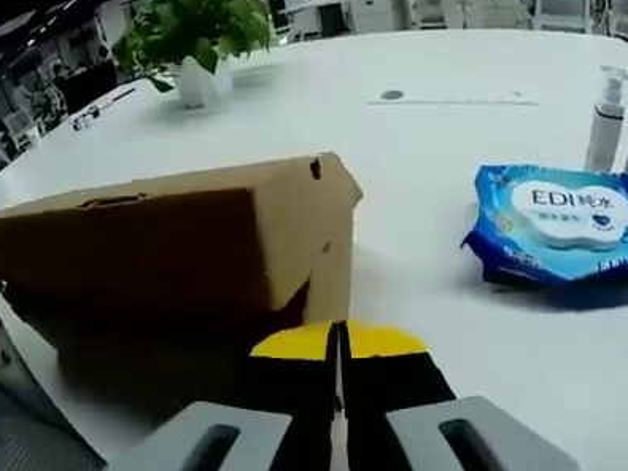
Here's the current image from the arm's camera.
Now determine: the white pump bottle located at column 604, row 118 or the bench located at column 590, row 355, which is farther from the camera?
the white pump bottle
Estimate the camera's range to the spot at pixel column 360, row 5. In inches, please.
approx. 100.9in
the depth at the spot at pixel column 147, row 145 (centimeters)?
approx. 61.3cm
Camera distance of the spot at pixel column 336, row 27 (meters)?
approx. 3.777m
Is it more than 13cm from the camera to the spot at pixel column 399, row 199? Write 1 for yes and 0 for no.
1
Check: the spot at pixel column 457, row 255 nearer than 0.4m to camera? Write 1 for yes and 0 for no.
1
